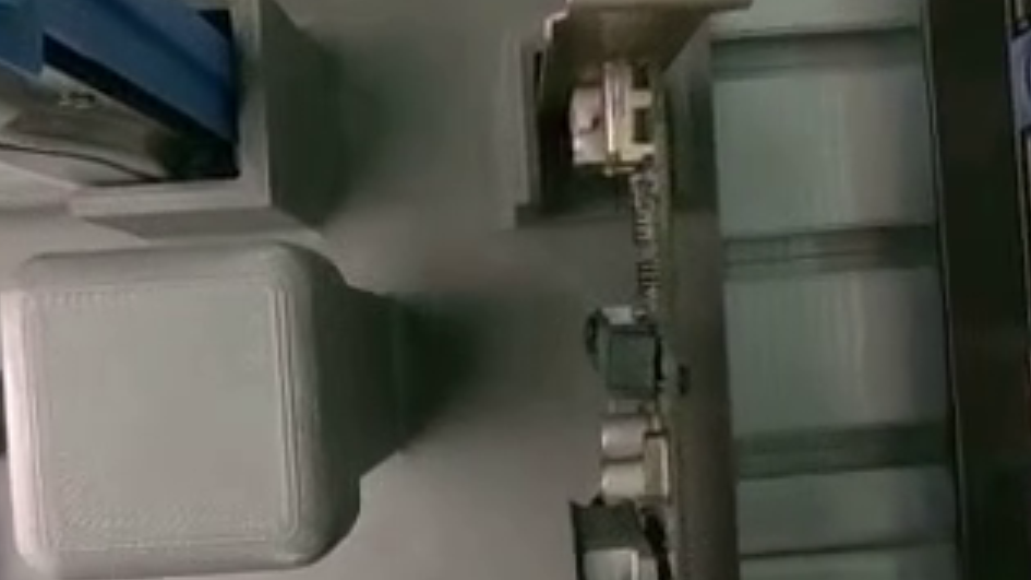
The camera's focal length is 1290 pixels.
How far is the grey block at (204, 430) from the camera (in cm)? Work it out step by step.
Physical span ≈ 2.9 cm
Edge pixels: (192, 245), (214, 572)
Span in pixels = √((214 - 192)² + (572 - 245)²) = 328 px
Distance from the camera = focal length × physical span / span in pixels = 1290 × 2.9 / 328 = 11.4 cm
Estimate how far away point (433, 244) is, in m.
0.252
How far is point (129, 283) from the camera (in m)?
0.111
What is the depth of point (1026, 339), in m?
0.242
